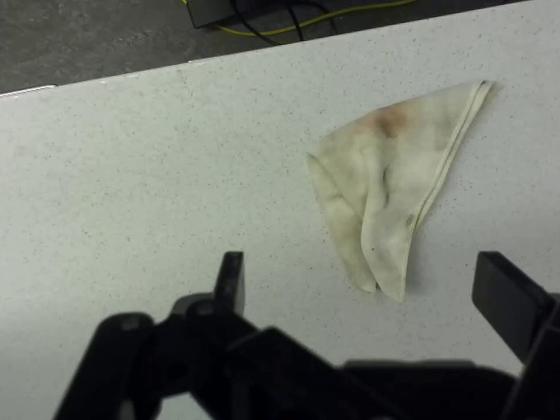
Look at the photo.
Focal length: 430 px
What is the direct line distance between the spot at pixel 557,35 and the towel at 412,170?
Approximately 19.4 centimeters.

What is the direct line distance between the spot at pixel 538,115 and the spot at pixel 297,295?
Approximately 33.3 centimeters.

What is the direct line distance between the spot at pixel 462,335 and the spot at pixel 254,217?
Approximately 29.6 centimeters.

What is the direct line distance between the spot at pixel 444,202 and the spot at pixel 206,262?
Approximately 28.5 centimeters.

